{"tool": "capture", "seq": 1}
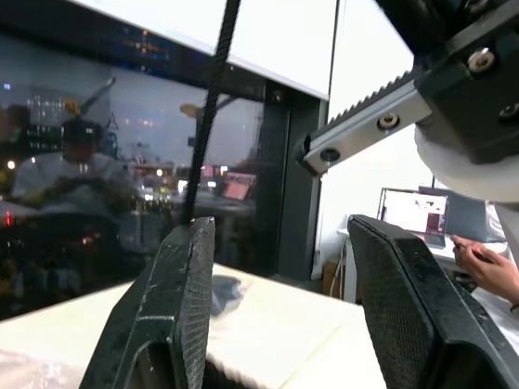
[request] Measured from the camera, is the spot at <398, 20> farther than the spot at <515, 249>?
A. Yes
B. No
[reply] B
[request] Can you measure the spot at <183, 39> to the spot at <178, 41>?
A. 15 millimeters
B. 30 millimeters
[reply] A
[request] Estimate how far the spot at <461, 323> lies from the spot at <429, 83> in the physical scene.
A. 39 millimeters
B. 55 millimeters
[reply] B
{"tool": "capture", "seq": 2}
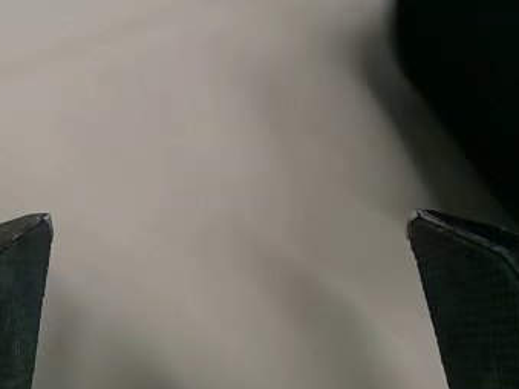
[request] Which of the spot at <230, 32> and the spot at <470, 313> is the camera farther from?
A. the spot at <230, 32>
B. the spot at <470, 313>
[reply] A
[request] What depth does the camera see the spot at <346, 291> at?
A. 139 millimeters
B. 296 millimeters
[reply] A
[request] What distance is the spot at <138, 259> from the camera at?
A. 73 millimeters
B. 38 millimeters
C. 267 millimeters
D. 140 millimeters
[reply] D
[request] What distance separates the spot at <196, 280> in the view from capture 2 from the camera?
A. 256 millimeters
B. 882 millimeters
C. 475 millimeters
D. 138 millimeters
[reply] D
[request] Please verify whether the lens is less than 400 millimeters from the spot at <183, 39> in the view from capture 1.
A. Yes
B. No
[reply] B
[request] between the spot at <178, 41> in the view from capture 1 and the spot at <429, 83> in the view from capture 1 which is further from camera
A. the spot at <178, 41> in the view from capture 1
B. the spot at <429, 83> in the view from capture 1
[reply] A
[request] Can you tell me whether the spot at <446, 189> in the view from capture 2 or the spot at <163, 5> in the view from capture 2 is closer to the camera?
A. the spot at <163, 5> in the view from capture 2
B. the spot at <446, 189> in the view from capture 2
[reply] B
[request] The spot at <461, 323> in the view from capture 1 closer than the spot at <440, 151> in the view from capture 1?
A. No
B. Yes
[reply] B
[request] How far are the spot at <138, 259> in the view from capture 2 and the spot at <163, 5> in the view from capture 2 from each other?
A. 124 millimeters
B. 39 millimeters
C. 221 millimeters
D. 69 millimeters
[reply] A
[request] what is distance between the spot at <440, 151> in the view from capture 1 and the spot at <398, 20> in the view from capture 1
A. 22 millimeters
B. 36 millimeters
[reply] B
